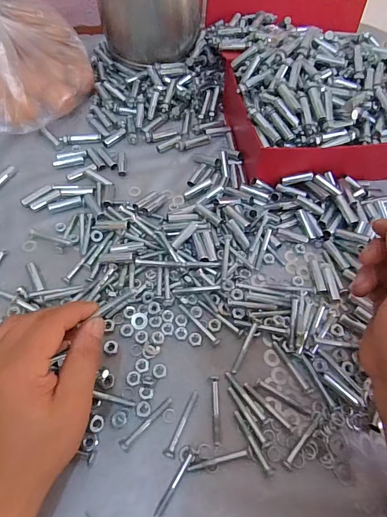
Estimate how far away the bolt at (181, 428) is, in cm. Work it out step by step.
Opposite edges: (197, 393), (167, 457)
Real span ≈ 6.2 cm
Span in the image = √((197 − 167)² + (457 − 393)²) = 71 px
Focal length ≈ 370 px
Distance from the camera = focal length × real span ÷ span in the image = 370 × 6.2 ÷ 71 = 32.3 cm
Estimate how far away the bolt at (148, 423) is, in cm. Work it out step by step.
Opposite edges: (121, 448), (171, 399)
Real span ≈ 6.1 cm
Span in the image = √((171 − 121)² + (448 − 399)²) = 70 px
Distance from the camera = focal length × real span ÷ span in the image = 370 × 6.1 ÷ 70 = 32.2 cm
